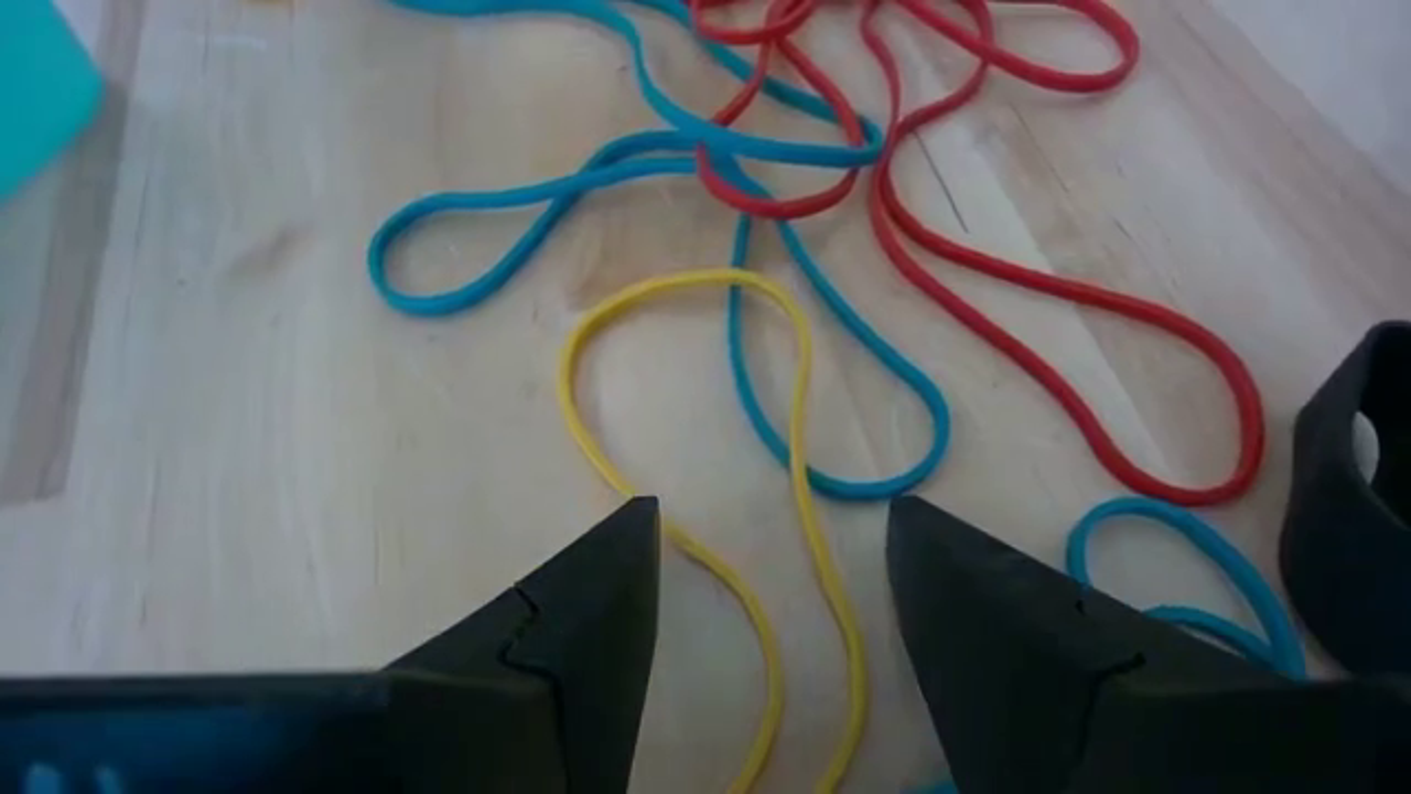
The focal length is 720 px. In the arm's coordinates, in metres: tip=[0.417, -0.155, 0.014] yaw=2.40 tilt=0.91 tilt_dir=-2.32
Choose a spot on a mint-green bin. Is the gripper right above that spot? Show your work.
Mint-green bin: at (51, 80)
Going straight down, the gripper lands at: (777, 531)
Gap right in the picture ≈ -0.147 m
Gap up in the picture ≈ 0.093 m
Picture right, in the arm's axes = (cos(yaw), sin(yaw)) = (cos(2.40), sin(2.40)) = (-0.737, 0.675)
Picture up, in the arm's axes = (-sin(yaw), cos(yaw)) = (-0.675, -0.737)
Move = gap right × picture right + gap up × picture up = -0.147 × (-0.737, 0.675) + 0.093 × (-0.675, -0.737) = (0.046, -0.168) m
Target = tip + move = (0.417, -0.155) + (0.046, -0.168) = (0.463, -0.323) m
Length of the move = √(0.046² + (-0.168)²) = 0.174 m
Lined up (within 0.02 m)? 0.174 ≥ 0.02, so no
